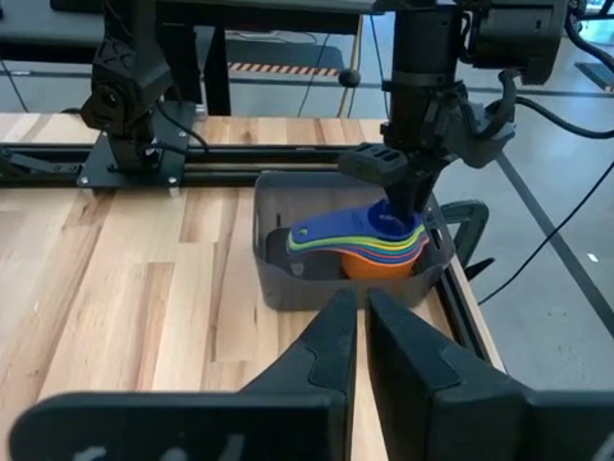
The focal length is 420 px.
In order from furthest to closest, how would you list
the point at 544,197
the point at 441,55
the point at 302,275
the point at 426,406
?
the point at 544,197 → the point at 302,275 → the point at 441,55 → the point at 426,406

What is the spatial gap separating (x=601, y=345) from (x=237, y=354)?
1.519 m

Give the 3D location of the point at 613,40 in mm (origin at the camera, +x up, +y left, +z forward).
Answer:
(1734, -2795, 3638)

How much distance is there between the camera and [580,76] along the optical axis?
120.75 inches

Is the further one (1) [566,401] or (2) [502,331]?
(2) [502,331]

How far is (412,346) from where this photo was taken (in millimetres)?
73

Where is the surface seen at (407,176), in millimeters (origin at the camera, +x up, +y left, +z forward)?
(50, -93, 380)

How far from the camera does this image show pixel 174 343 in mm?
403

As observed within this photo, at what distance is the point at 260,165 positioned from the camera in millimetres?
594

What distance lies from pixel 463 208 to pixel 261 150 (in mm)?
293

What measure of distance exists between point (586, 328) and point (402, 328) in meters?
1.728

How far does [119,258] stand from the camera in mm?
473

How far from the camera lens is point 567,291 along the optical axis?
1568 millimetres

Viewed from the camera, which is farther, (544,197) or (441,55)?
(544,197)

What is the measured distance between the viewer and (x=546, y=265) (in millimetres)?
1662

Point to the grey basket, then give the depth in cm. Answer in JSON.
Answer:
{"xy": [289, 277], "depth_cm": 38.2}

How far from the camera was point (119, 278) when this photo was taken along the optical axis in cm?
45.3

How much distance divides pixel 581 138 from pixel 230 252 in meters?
2.655
